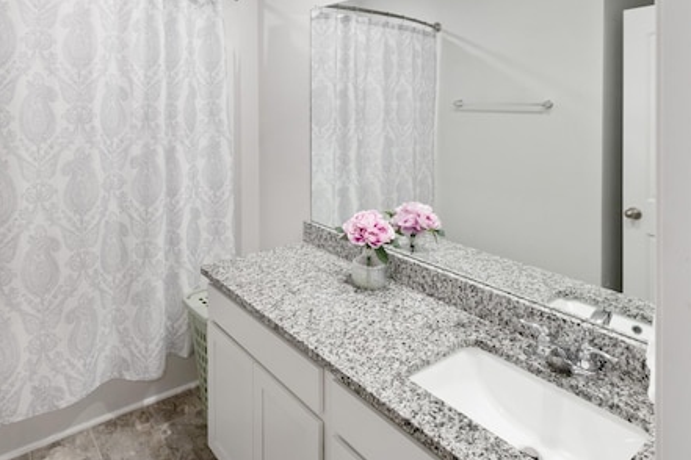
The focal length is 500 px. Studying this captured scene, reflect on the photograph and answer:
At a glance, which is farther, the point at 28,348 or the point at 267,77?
the point at 267,77

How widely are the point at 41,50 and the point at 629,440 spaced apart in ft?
7.59

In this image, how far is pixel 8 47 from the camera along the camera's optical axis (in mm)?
1823

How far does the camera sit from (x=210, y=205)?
97.8 inches

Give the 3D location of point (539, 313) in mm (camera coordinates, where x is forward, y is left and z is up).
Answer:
(1478, -530, -229)

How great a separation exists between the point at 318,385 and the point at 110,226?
136 centimetres

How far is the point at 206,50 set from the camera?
237cm

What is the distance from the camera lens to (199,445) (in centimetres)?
226

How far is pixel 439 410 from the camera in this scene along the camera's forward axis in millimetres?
1117

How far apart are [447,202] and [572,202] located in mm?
423

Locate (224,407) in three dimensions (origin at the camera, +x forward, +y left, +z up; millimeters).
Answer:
(1884, 462, -670)

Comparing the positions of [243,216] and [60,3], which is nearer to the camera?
[60,3]

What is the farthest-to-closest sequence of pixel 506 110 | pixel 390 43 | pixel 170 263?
pixel 170 263 > pixel 390 43 > pixel 506 110

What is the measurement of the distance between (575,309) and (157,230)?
1.75 m

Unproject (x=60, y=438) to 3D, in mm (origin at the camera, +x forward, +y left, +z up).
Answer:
(2237, 1330, -973)

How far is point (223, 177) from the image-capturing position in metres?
2.48

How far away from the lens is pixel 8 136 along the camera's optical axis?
6.12ft

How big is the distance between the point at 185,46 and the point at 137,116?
42 cm

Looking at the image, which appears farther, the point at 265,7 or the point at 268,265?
the point at 265,7

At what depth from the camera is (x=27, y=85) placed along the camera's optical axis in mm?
1885

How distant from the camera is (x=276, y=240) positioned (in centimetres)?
258

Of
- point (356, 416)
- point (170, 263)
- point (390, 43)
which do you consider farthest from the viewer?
point (170, 263)

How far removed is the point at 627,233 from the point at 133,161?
1.91 m
